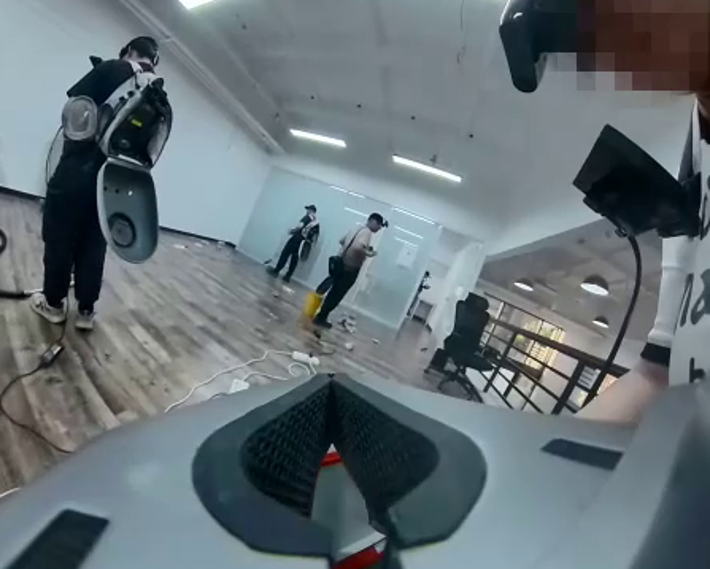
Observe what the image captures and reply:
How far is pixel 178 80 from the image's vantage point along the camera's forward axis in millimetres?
2389

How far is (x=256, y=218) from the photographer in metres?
5.376

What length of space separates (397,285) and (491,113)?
3475mm

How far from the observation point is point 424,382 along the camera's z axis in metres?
2.648

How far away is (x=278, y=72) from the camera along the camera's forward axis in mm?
3338

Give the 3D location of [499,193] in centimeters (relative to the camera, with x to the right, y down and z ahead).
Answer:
(315.2, -188.4, 463.2)

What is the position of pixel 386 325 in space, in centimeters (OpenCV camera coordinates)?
(64.3, 82.0, 488.3)

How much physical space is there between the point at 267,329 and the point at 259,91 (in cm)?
384.0

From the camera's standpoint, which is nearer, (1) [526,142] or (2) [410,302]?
(1) [526,142]

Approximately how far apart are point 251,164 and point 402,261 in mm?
4146

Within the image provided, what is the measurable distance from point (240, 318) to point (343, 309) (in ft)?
8.886

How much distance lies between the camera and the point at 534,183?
356.1cm

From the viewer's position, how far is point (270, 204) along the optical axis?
5340 mm

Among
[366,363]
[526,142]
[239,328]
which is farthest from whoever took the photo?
[526,142]

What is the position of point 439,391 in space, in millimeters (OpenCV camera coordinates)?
(917, 1165, 2505)

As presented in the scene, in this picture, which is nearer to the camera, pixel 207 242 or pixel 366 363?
pixel 366 363

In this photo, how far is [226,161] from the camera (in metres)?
4.217

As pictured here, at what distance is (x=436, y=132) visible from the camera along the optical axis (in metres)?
3.808

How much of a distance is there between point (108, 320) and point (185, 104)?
12.729 ft

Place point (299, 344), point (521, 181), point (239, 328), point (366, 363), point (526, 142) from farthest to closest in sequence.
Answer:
point (521, 181), point (526, 142), point (366, 363), point (299, 344), point (239, 328)

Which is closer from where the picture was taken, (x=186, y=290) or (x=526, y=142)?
(x=186, y=290)

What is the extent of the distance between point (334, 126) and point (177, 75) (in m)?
3.326

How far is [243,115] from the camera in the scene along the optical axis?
3652mm
